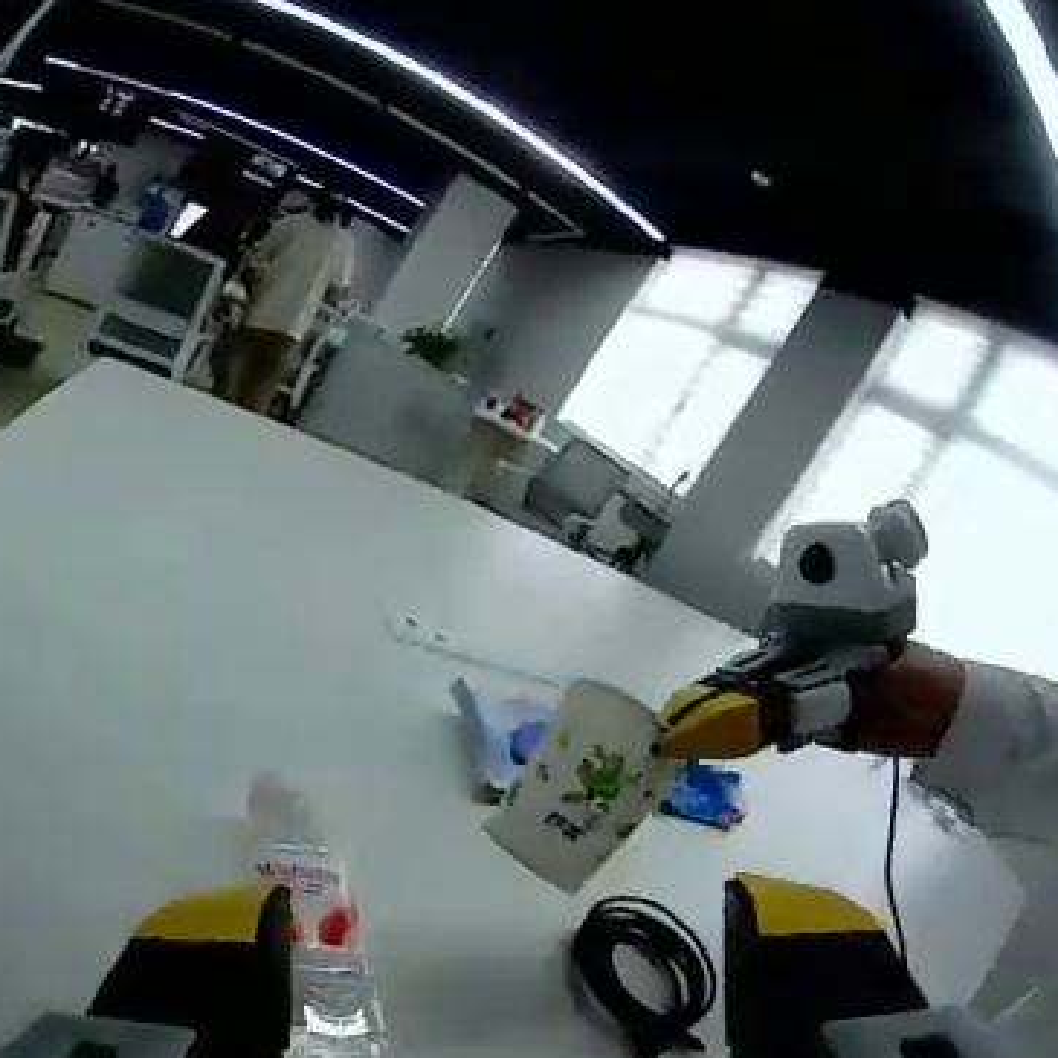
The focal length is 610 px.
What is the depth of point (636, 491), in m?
3.560
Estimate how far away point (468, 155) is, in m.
4.317
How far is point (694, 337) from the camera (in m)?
3.791
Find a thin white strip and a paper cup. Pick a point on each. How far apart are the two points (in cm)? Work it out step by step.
Thin white strip: pixel (500, 117), depth: about 306.4 cm
Paper cup: pixel (589, 786), depth: about 25.3 cm
Offset in the image plane: about 343.3 cm
Depth offset = 306.4 - 25.3 = 281.1 cm
Straight-line distance = sqrt(offset in the image plane^2 + depth offset^2) = sqrt(343.3^2 + 281.1^2) = 443.7 cm
